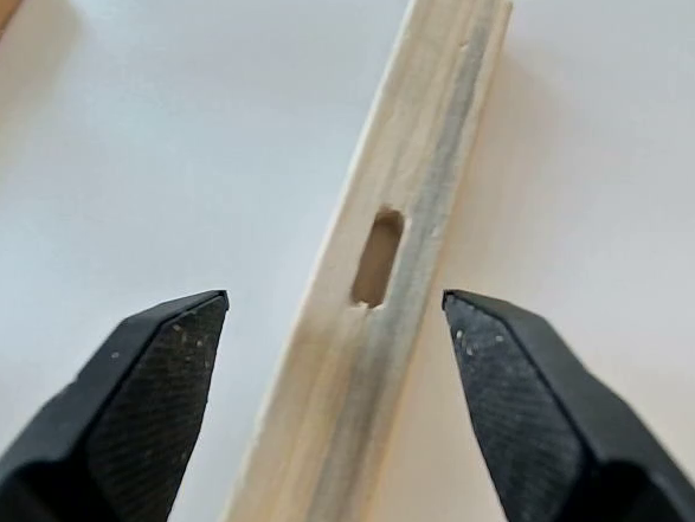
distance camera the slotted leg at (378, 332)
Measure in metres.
0.102 m.
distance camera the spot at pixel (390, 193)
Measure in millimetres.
112 mm.
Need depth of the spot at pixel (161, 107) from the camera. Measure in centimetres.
14.0 cm.
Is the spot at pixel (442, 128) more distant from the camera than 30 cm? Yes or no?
No.
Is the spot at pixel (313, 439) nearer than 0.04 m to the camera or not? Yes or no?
No.
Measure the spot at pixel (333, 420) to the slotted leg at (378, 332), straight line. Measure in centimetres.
2.7 cm.
